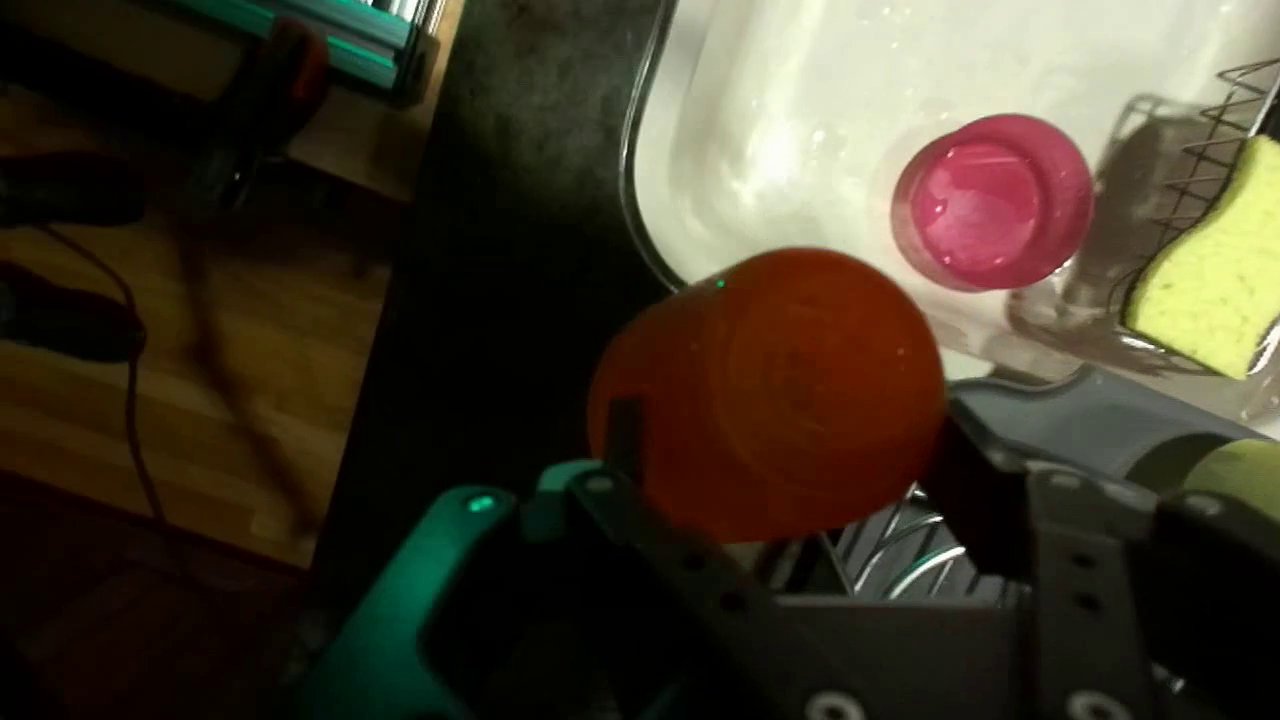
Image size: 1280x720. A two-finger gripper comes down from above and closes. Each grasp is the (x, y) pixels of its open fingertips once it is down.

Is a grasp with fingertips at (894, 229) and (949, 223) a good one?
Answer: Yes

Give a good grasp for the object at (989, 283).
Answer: [[995, 257], [1003, 302]]

